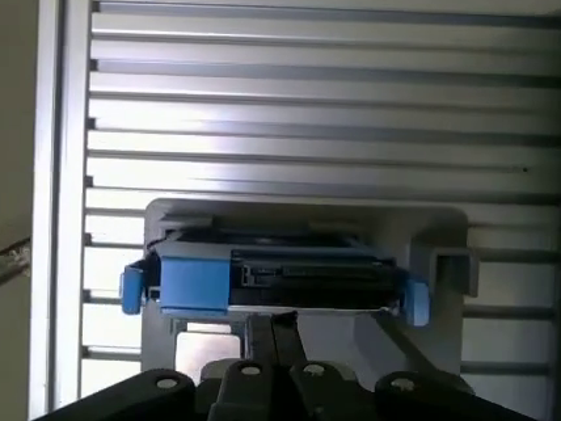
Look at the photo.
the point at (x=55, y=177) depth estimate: 0.341 m
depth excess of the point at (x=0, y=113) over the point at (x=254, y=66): 0.767 m
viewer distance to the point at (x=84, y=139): 0.338 m
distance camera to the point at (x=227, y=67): 0.341 m
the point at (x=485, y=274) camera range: 0.367 m
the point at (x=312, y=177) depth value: 0.352 m
